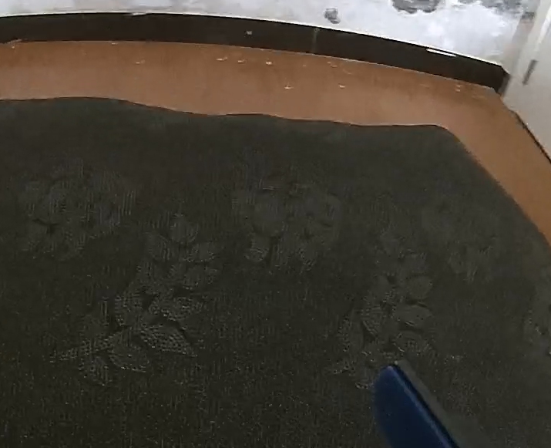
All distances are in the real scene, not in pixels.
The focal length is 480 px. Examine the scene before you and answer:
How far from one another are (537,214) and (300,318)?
3.891 ft

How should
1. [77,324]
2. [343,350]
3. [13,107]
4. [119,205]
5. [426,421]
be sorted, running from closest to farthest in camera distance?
[426,421] → [77,324] → [343,350] → [119,205] → [13,107]

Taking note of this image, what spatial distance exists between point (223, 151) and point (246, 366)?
20.1 cm

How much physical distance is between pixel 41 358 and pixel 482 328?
301mm

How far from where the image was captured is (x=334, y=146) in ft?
1.46

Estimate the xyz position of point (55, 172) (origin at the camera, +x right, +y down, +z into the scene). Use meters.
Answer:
(-0.177, -0.043, 0.352)

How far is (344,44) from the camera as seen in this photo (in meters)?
1.55

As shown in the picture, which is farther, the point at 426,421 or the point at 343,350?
the point at 343,350

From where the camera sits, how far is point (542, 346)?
0.32 m

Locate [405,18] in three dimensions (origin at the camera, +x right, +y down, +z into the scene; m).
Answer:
(0.482, -0.710, 1.513)

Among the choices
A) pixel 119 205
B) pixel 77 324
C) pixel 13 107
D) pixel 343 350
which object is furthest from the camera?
pixel 13 107

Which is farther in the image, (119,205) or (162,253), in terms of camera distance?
(119,205)

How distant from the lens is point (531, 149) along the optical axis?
1473 mm

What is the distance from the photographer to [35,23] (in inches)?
52.68

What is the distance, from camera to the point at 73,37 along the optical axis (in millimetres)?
1403

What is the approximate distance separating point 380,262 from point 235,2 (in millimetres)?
1318

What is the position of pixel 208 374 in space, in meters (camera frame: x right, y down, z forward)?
(-0.037, 0.086, 0.261)

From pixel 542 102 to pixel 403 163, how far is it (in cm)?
137.7

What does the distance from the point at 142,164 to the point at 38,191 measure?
8.8 centimetres

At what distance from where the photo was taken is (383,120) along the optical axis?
1363 millimetres

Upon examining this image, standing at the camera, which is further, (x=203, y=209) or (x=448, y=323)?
(x=203, y=209)

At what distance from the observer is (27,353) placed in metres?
0.24

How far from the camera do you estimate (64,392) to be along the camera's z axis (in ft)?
0.76
